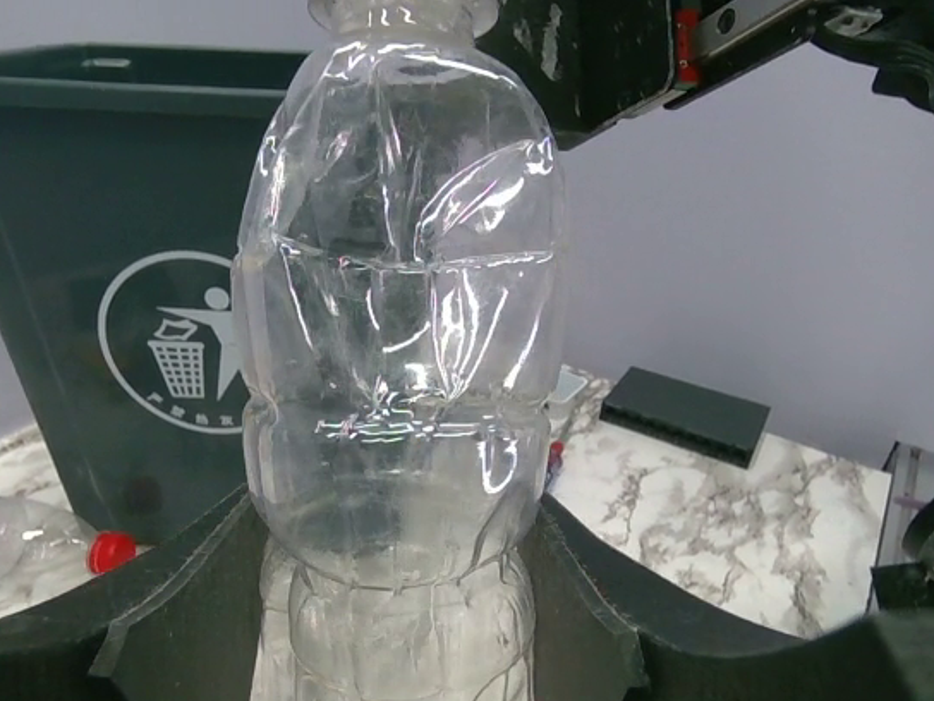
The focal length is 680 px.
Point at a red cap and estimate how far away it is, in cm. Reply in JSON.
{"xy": [114, 548], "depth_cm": 48.2}
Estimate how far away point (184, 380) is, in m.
0.44
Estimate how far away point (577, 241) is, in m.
0.81
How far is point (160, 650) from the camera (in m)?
0.08
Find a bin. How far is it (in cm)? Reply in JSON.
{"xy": [95, 165], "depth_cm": 35.8}
